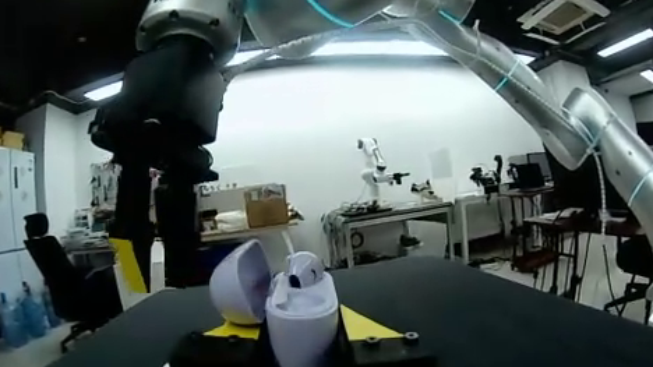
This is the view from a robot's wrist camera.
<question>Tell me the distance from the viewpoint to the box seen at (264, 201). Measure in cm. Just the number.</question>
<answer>244.0</answer>
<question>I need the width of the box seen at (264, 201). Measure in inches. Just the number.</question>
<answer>13.4</answer>
